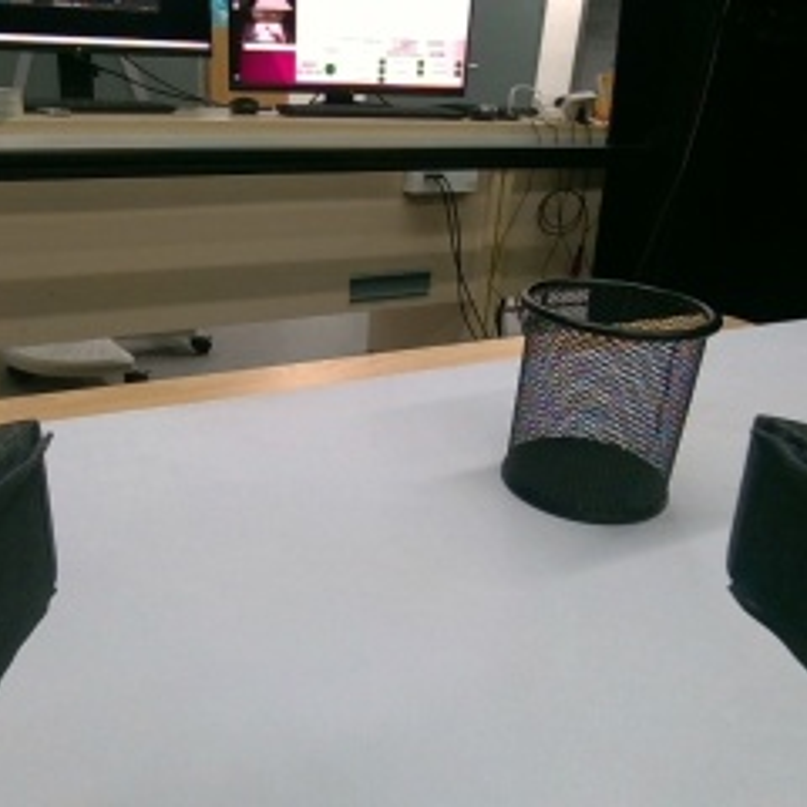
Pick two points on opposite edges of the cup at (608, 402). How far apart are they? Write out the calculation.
Real size ≈ 7.5 cm
Edge pixels: (521, 383), (685, 419)
Apparent size = √((685 - 521)² + (419 - 383)²) = 168 px
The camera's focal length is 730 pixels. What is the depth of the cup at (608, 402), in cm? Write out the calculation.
Distance = focal length × real size / apparent size = 730 × 7.5 / 168 = 32.6 cm
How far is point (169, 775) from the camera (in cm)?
21.4
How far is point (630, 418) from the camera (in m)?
0.33
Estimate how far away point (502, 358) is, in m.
0.62
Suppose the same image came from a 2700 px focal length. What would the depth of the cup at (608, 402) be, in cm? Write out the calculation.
Distance = focal length × real size / apparent size = 2700 × 7.5 / 168 = 120.5 cm
